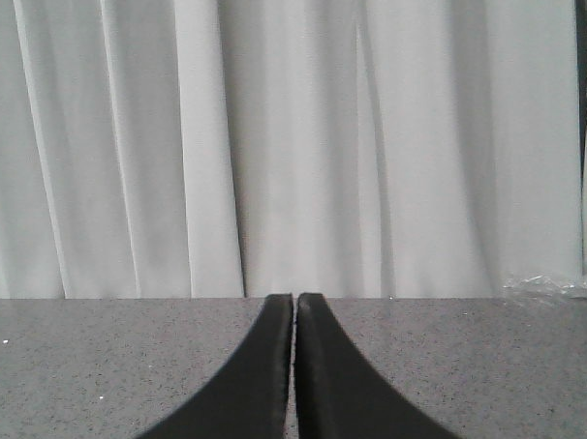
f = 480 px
Prompt: Along the viewing direction, how far away is the point at column 427, row 374? Answer in cm.
Response: 61.1cm

Prompt: Which one is deeper in the image, the point at column 310, row 192 or the point at column 268, row 344?
Response: the point at column 310, row 192

Prompt: Kindly provide the distance between the point at column 375, row 427 and the point at column 310, row 192. Answer in cm.
Response: 72.0cm

Prompt: I need the depth offset of the point at column 348, row 354 relative to the point at column 375, row 427, please. Answer in cm.
Response: 2.3cm

Prompt: Please tell me the depth of the point at column 159, row 156 as seen from the camera. Answer in cm.
Response: 78.4cm

Prompt: Looking at this photo, what's the depth of the point at column 147, row 66? Answer in cm.
Response: 74.5cm

Prompt: Estimate how far the point at column 427, row 374 lies from the point at column 159, row 156 in the physical scene. Answer in cm.
Response: 51.6cm

Prompt: Not the pixel distance, the real one: how far is the point at column 348, row 354 from the point at column 147, row 66? Answer in cm.
Response: 74.4cm

